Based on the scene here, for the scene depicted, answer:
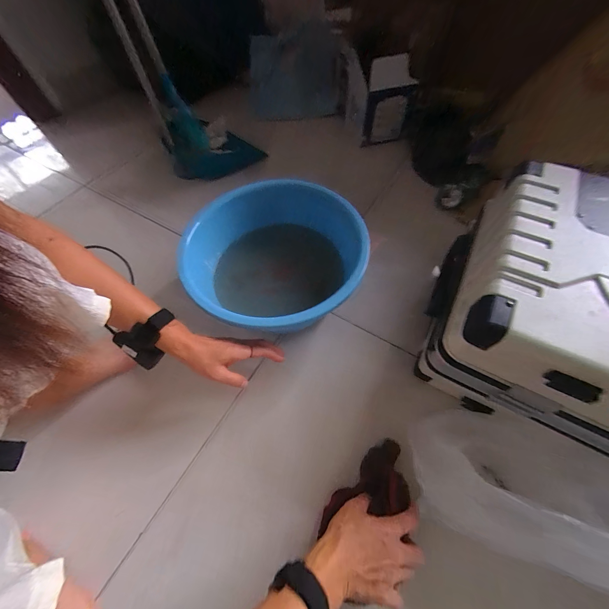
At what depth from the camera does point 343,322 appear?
0.57m

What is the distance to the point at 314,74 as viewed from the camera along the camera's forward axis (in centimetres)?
85.8

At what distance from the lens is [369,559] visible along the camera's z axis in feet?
1.23

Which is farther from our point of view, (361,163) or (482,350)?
(361,163)

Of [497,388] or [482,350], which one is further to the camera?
[497,388]

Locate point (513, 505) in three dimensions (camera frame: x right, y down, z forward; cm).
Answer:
(24.2, 23.3, 30.7)

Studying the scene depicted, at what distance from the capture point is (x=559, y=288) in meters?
0.31

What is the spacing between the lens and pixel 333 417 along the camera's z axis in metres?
0.49

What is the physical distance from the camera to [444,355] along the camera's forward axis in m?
0.38

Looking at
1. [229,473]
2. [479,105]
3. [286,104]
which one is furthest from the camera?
[286,104]

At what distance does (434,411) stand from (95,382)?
629 mm

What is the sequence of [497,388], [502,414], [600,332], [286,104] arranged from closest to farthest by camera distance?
[600,332] → [497,388] → [502,414] → [286,104]

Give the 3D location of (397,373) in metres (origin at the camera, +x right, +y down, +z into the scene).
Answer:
(0.180, 0.133, 0.512)

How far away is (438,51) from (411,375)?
0.69 meters

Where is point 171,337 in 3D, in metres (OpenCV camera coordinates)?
(-0.193, 0.048, 0.386)

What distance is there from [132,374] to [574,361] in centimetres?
67.5

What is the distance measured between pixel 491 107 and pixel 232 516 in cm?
106.5

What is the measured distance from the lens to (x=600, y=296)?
0.30 metres

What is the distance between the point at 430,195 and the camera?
77.1 centimetres

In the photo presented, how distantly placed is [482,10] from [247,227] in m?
0.52

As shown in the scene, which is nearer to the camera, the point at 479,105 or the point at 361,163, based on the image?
the point at 479,105

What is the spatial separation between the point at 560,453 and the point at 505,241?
31.5 centimetres

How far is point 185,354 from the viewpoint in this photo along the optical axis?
39.5 cm
